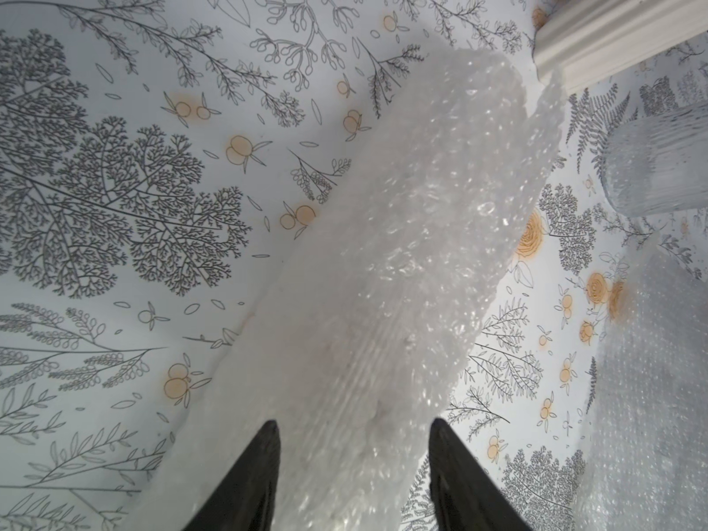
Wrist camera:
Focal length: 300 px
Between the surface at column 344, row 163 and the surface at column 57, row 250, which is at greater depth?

the surface at column 344, row 163

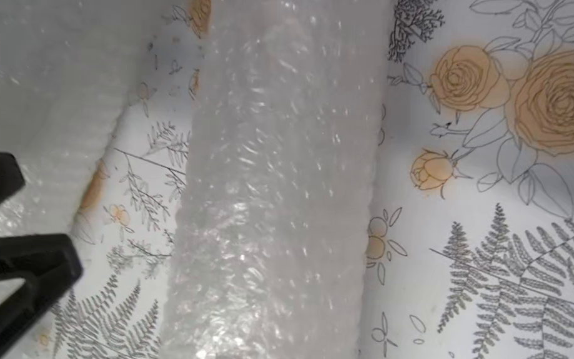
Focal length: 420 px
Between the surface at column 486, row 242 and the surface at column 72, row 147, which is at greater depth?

the surface at column 72, row 147

